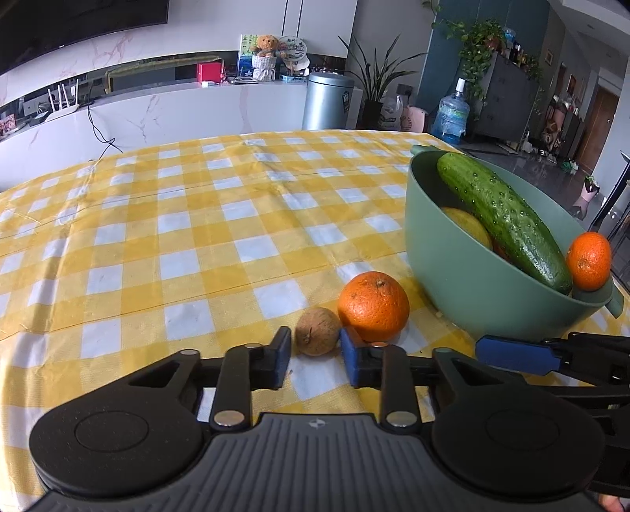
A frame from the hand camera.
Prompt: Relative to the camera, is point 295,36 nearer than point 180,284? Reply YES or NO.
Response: NO

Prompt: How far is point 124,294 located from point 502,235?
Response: Roughly 10.6 inches

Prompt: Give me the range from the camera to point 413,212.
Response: Roughly 7.2 inches

